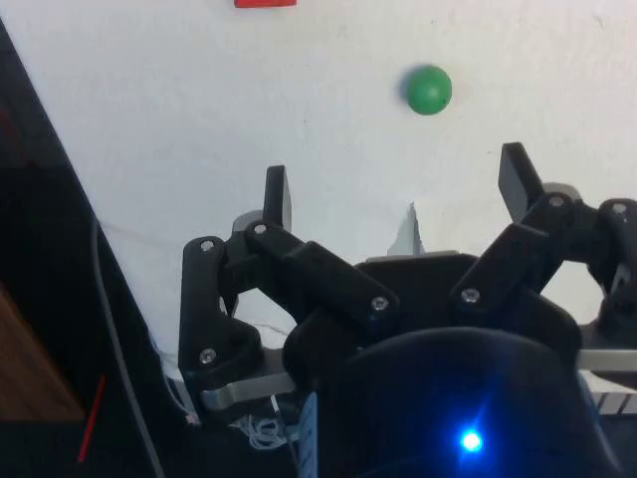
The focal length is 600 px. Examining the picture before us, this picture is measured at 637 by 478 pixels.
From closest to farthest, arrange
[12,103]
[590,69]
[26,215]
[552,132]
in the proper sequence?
[590,69]
[552,132]
[12,103]
[26,215]

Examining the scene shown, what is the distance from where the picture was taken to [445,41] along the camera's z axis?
21.89 inches

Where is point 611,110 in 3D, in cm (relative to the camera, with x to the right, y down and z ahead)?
(29.0, -13.9, 60.9)

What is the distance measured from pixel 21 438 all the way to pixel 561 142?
1.308m

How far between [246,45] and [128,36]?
10.7cm

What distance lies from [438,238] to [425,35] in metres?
0.268

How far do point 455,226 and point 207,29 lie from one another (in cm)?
36.2

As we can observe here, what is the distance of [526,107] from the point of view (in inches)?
23.87

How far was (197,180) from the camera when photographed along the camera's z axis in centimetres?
67.9

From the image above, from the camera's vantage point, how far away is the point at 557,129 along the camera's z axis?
62.6 centimetres

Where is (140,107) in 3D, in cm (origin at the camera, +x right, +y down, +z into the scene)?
(-18.0, -14.3, 61.1)

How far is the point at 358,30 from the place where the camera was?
54.9 centimetres

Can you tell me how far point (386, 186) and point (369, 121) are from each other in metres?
0.090

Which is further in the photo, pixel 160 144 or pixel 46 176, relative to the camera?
pixel 46 176

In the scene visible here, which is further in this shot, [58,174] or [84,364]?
[58,174]

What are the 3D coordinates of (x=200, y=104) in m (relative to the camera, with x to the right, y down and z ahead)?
(-0.120, -0.146, 0.607)

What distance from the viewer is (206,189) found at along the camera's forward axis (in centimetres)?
68.9

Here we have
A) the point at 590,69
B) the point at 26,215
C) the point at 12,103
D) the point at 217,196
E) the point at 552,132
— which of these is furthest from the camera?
the point at 26,215

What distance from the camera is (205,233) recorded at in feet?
2.436

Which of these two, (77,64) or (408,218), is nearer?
(77,64)

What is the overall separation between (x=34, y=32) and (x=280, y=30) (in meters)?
0.224

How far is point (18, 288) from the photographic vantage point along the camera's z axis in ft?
5.342

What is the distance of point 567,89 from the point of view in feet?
1.941
